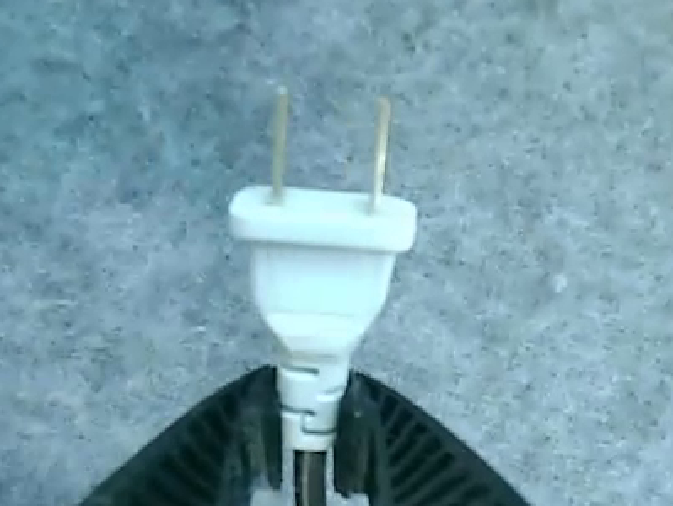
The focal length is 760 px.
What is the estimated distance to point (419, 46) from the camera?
15.9cm

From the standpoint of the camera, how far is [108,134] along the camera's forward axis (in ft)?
0.520

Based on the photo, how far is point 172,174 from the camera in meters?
0.160

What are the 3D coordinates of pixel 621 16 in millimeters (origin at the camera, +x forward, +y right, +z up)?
(160, 61, 50)

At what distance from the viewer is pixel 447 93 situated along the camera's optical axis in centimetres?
16.1

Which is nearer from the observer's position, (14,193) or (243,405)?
(243,405)

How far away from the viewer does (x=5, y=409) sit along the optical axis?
0.542 feet

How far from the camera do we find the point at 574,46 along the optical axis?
16.1cm

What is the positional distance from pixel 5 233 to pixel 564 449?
0.131 metres

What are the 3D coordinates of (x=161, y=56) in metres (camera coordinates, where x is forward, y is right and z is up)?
(0.157, -0.036, 0.040)

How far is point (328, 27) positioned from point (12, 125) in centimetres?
6.7

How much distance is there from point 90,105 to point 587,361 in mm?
121

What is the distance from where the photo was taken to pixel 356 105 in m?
0.160

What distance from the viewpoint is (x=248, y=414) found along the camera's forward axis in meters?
0.114

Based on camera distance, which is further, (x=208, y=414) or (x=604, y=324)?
(x=604, y=324)

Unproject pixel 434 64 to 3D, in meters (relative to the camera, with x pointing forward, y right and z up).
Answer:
(0.160, 0.021, 0.040)

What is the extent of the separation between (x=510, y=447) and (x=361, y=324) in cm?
7.9

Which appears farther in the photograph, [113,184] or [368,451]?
[113,184]

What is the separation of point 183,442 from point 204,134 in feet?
0.243

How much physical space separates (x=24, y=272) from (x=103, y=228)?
0.019 metres

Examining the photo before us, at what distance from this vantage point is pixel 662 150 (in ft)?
0.540
